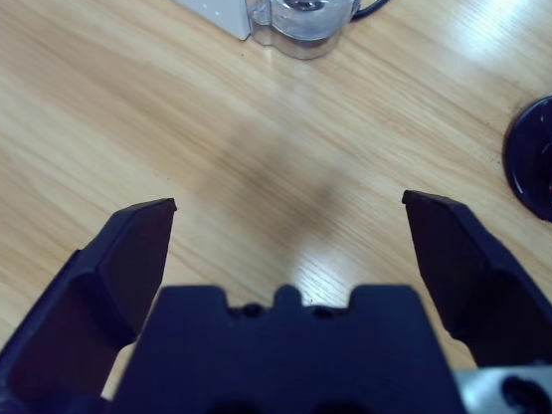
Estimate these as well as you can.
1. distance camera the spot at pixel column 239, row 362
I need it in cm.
4.6 cm
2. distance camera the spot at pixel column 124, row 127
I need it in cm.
25.3 cm
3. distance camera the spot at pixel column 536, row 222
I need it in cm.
23.7 cm
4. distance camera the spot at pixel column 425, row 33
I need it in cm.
25.4 cm
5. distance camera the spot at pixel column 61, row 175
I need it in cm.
25.0 cm
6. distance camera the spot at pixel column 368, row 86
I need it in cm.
25.1 cm
